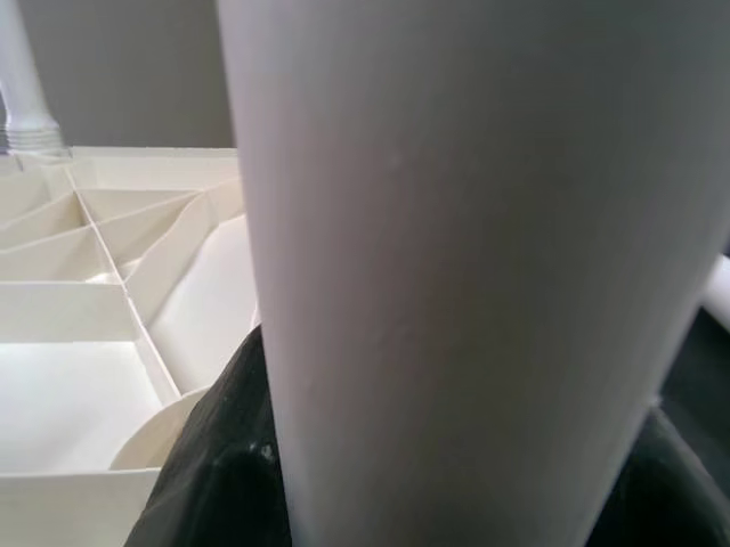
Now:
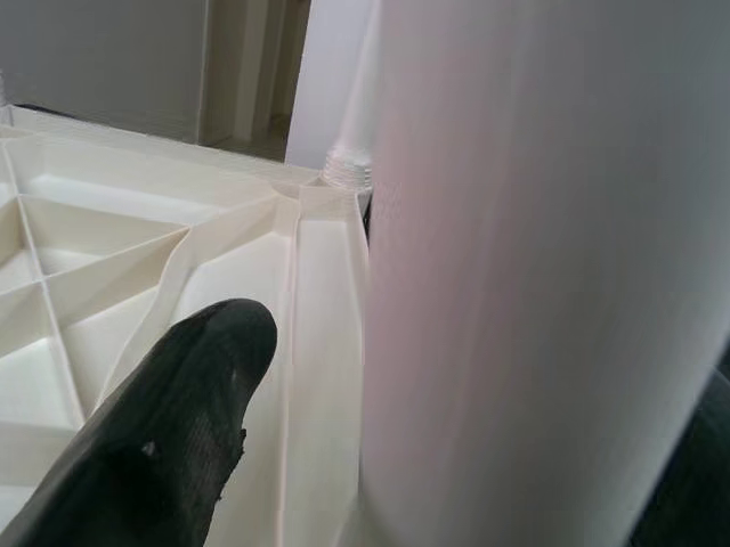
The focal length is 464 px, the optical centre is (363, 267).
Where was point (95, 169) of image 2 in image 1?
[127, 166]
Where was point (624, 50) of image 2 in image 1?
out of view
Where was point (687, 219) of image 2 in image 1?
out of view
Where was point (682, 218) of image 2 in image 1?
out of view
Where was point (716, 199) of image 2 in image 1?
out of view
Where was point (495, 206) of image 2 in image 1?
out of view
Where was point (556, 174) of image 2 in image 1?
out of view
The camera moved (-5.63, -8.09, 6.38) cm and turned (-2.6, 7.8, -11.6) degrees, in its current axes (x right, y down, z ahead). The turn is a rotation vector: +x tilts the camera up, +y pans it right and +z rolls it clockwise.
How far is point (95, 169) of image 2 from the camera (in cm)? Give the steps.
Same point in image 1: (127, 166)
Lens distortion: small
With the camera's turn undone = (127, 166) rotated by (2.6, -7.8, 11.6) degrees = (68, 78)
Disparity in y = 78 - 169 = -91 px
Pixels from centre = 78 - 267 = -189 px
Depth = (focal length · move down - pixels from centre · move ahead) / disparity = (464 · (-8.09) - (-189) · 6.38) / (-91) = (-3753.76 - (-1205.82)) / (-91) = -2547.94 / (-91) = 28.0 cm
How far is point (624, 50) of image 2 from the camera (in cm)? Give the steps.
Same point in image 1: out of view, so can't triangulate
Estimated depth ≈ 3.5 cm
